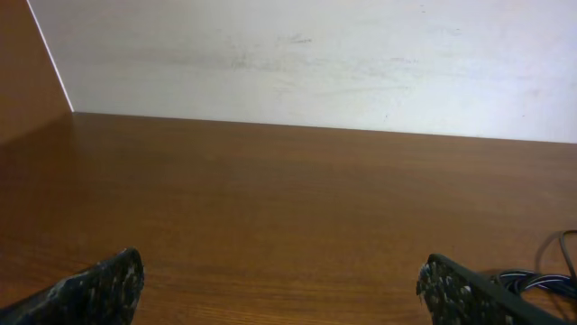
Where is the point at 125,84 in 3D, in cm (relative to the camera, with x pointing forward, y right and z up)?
(62.4, -35.2, 16.9)

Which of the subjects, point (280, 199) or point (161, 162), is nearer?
point (280, 199)

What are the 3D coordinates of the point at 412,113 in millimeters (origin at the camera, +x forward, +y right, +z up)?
(592, 249, 101)

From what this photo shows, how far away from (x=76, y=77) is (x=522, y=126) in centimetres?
93.7

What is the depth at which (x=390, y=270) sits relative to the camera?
0.306 m

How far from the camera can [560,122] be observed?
1.867 feet

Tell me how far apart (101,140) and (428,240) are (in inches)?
22.39

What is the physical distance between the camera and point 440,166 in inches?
19.49

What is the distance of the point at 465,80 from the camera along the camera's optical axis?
1.804 ft

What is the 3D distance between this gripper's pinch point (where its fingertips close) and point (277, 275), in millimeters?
217

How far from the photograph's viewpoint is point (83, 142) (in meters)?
0.537

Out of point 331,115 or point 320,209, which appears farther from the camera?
point 331,115

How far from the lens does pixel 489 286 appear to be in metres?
0.072

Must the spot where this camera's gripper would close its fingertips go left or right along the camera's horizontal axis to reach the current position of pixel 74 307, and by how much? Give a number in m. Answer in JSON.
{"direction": "left", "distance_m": 0.047}

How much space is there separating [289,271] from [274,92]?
0.394m

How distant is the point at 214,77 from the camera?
597mm

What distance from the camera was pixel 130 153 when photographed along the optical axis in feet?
1.657

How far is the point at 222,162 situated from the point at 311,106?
0.228 metres

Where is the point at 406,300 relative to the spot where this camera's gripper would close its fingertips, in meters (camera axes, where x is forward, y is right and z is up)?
(0.181, 0.112, -0.096)

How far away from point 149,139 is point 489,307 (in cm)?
58.2

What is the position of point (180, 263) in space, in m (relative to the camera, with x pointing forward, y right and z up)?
(0.305, -0.114, -0.104)

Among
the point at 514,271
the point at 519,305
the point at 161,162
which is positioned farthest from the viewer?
the point at 161,162

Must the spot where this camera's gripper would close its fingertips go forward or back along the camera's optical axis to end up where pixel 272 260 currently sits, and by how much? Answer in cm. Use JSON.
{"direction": "forward", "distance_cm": 21.7}

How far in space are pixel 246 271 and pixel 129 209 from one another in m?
0.188

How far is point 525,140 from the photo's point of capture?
594 millimetres

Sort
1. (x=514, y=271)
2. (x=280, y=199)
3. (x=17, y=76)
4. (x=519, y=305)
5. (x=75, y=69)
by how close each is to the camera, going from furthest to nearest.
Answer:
1. (x=75, y=69)
2. (x=17, y=76)
3. (x=280, y=199)
4. (x=514, y=271)
5. (x=519, y=305)

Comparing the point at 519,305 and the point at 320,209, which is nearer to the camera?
the point at 519,305
